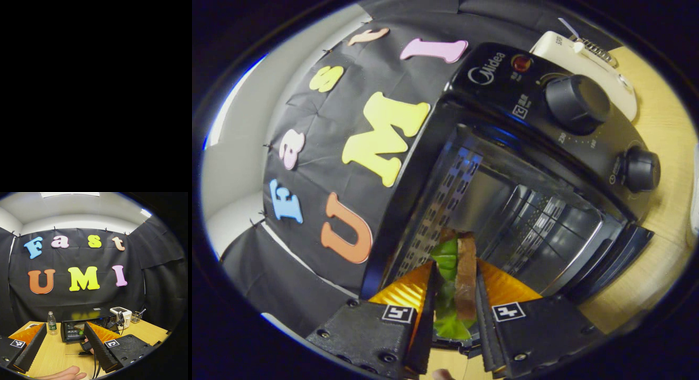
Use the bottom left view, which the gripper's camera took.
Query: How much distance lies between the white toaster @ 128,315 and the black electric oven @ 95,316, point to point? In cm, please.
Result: Approx. 26.5 cm.
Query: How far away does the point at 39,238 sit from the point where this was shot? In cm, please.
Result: Approx. 76.4 cm.
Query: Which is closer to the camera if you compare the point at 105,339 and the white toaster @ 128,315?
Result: The point at 105,339.
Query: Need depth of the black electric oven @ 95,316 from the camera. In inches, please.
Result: Approx. 17.9 in.
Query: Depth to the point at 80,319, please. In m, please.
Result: Approx. 0.406 m.
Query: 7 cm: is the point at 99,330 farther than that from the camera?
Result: Yep.
